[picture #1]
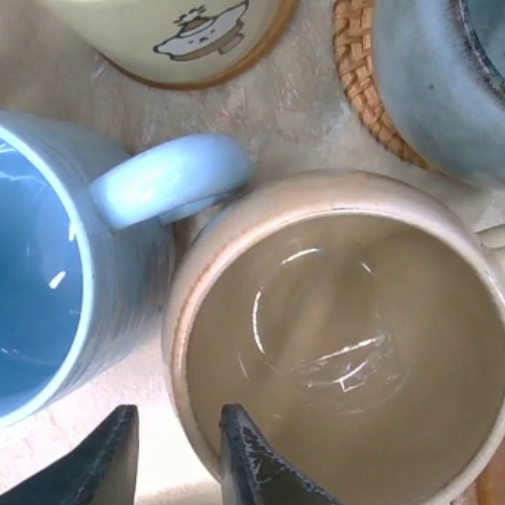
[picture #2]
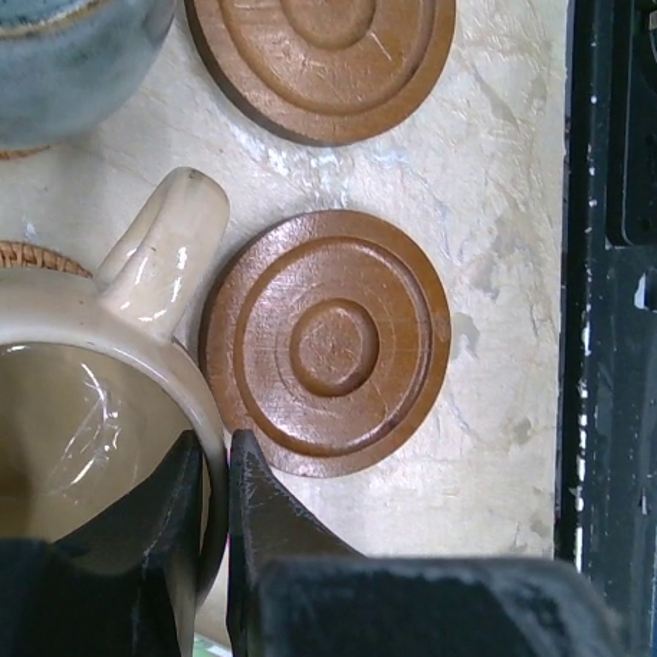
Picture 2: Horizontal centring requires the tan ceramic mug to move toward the right.
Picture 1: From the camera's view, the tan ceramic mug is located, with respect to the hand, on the right.
